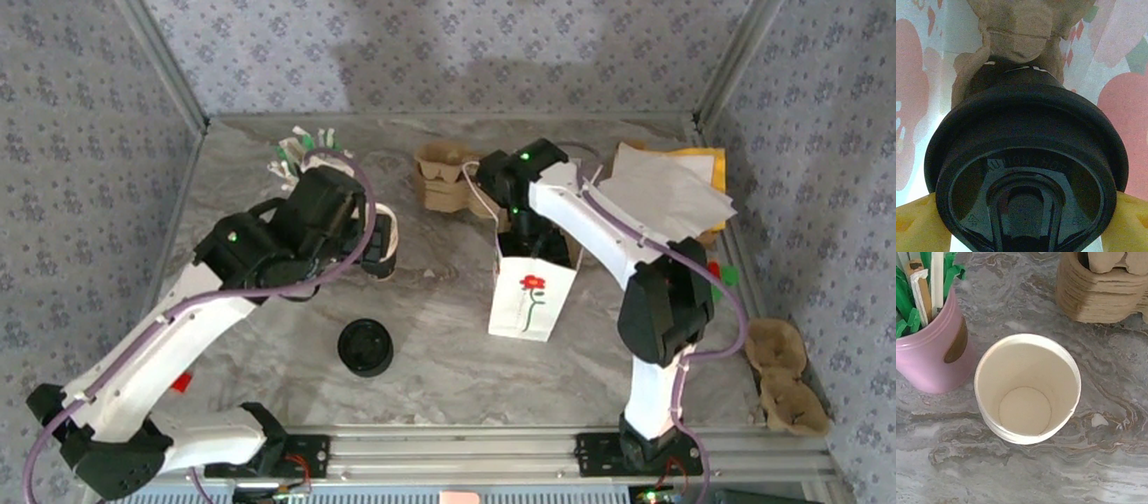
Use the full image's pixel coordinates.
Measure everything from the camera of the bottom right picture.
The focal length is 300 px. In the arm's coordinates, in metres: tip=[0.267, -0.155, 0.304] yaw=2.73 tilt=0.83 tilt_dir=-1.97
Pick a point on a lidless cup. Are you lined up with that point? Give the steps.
Lidless cup: at (1027, 388)
Where the gripper would land if lowered straight down: (1021, 499)
Error right in the picture ≈ 0.008 m
Error up in the picture ≈ 0.122 m
Picture right, in the arm's axes = (cos(yaw), sin(yaw)) = (cos(2.73), sin(2.73)) = (-0.916, 0.400)
Picture up, in the arm's axes = (-sin(yaw), cos(yaw)) = (-0.400, -0.916)
Move = error right · picture right + error up · picture up = 0.008 · (-0.916, 0.400) + 0.122 · (-0.400, -0.916) = (-0.056, -0.109) m
Goal = tip + move = (0.267, -0.155) + (-0.056, -0.109) = (0.211, -0.264) m
Distance to move = √((-0.056)² + (-0.109)²) = 0.123 m
Lined up (within 0.02 m)? 0.123 ≥ 0.02, so no
